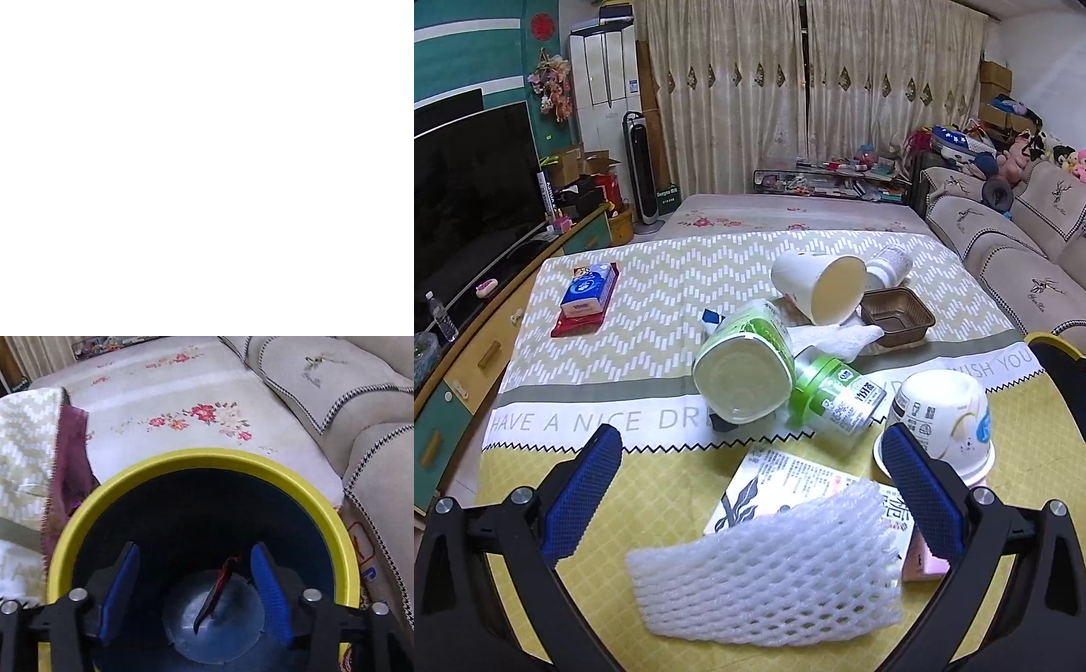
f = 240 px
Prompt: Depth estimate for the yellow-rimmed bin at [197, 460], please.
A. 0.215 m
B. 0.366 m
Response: A

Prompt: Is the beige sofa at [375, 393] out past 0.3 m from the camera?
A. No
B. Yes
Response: B

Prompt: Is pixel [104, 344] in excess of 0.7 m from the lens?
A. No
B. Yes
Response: B

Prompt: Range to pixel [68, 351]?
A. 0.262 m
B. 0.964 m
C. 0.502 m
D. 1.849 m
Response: D

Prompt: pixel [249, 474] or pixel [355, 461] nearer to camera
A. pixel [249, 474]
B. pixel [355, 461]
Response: A

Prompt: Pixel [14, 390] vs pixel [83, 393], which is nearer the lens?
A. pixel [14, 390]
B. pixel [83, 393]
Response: B

